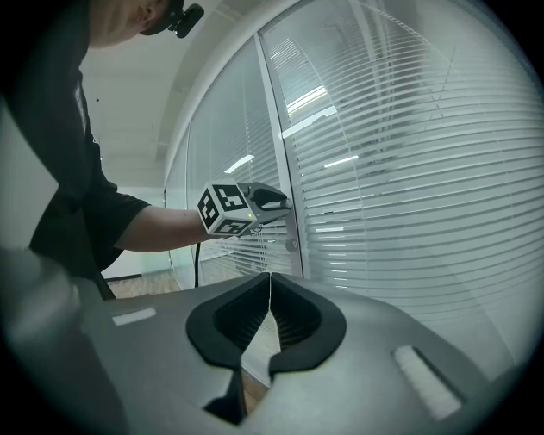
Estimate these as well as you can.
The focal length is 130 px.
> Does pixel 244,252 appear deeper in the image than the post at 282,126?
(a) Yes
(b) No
(a) Yes
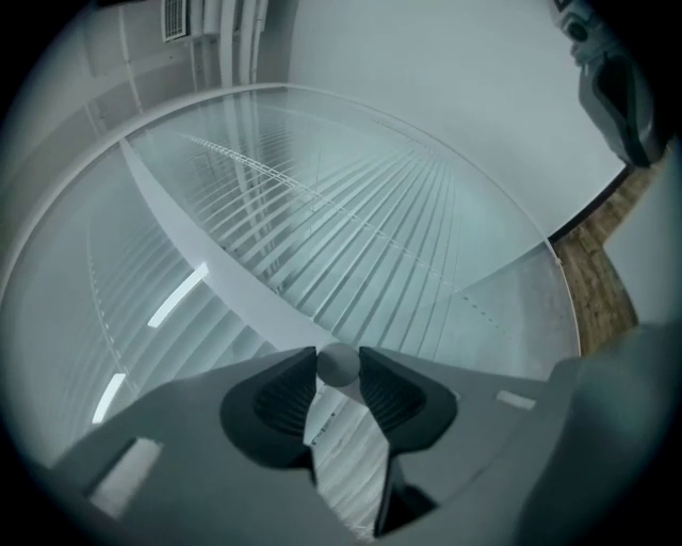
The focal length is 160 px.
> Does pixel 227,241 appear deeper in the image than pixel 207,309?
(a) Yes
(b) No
(a) Yes
